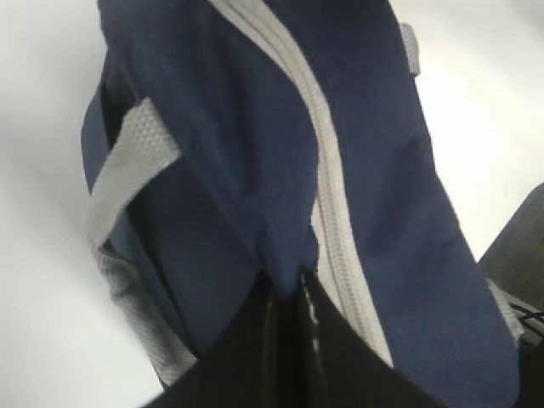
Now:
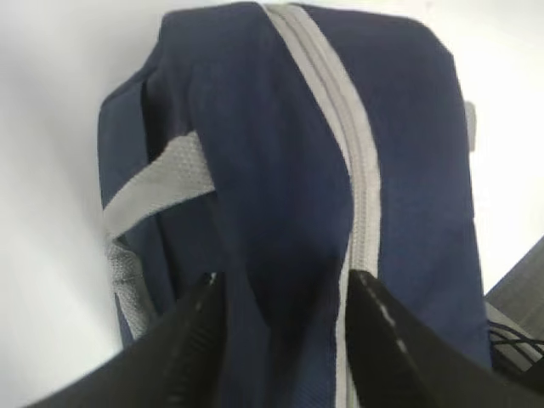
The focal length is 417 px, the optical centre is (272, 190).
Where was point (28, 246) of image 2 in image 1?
[34, 282]
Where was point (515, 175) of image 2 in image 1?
[480, 153]
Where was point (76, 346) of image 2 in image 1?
[89, 370]
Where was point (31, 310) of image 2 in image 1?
[44, 341]
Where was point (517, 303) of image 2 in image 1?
[534, 289]
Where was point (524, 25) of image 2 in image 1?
[464, 16]
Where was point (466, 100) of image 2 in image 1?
[420, 92]
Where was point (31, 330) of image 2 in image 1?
[45, 360]
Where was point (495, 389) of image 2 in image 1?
on the gripper
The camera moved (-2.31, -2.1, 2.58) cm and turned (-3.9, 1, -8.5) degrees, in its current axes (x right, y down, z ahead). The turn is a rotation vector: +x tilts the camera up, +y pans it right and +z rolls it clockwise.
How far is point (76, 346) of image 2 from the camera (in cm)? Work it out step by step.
Same point in image 1: (89, 370)
Lens distortion: small
Without the rotation = (89, 370) rotated by (3.9, -1, 8.5) degrees = (63, 310)
Parallax in y = 310 - 346 = -36 px
Pixels from centre = 310 - 190 = 120 px
Depth = (focal length · move down - pixels from centre · move ahead) / parallax = (417 · (-2.1) - 120 · 2.58) / (-36) = (-875.7 - 309.6) / (-36) = -1185.3 / (-36) = 32.9 cm
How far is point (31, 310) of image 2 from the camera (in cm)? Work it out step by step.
Same point in image 1: (44, 341)
Lens distortion: small
Without the rotation = (44, 341) rotated by (3.9, -1, 8.5) degrees = (21, 276)
Parallax in y = 276 - 310 = -34 px
Pixels from centre = 276 - 190 = 86 px
Depth = (focal length · move down - pixels from centre · move ahead) / parallax = (417 · (-2.1) - 86 · 2.58) / (-34) = (-875.7 - 221.88) / (-34) = -1097.58 / (-34) = 32.3 cm
